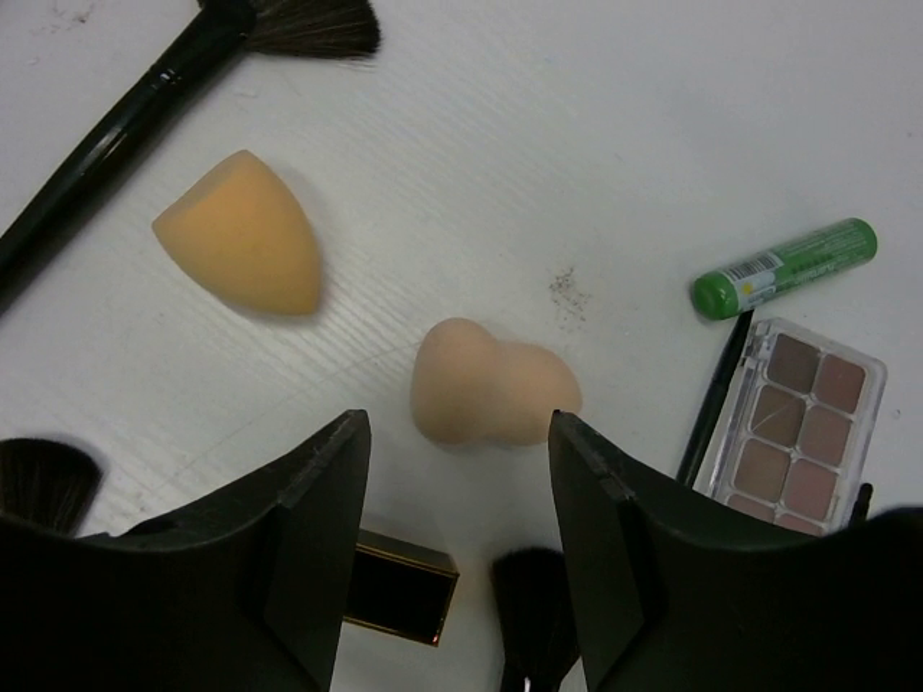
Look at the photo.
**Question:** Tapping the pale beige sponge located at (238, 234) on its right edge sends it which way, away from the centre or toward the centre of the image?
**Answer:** away from the centre

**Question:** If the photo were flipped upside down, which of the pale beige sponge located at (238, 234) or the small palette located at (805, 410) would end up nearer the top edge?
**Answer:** the small palette

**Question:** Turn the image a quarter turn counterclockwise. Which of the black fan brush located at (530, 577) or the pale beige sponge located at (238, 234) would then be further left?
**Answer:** the pale beige sponge

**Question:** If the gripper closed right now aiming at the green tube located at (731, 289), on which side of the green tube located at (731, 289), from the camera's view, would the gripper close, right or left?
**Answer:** left

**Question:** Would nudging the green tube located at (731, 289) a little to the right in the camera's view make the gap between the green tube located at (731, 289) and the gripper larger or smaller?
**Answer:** larger

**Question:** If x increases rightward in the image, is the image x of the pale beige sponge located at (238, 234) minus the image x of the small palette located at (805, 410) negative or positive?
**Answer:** negative

